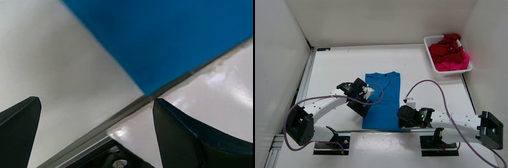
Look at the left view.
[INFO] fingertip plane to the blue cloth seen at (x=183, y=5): 7 cm
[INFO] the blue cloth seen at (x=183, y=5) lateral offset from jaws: Right: 7 cm
